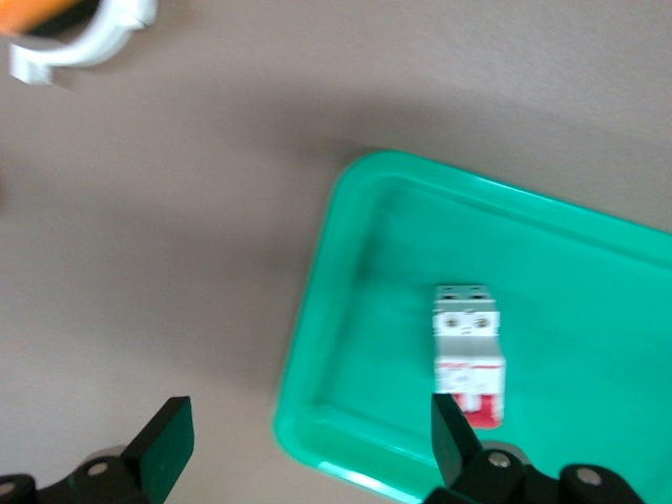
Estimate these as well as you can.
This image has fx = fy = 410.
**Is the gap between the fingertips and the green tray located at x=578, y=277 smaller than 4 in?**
No.

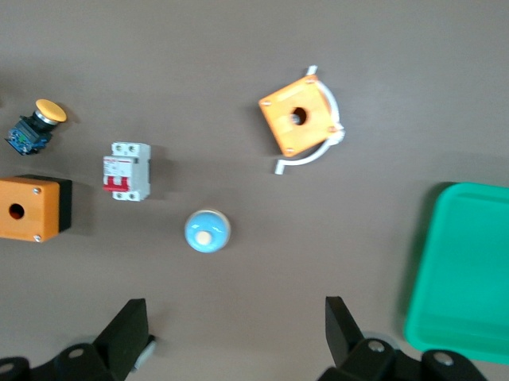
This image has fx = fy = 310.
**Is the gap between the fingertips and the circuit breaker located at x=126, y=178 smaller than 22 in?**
Yes.

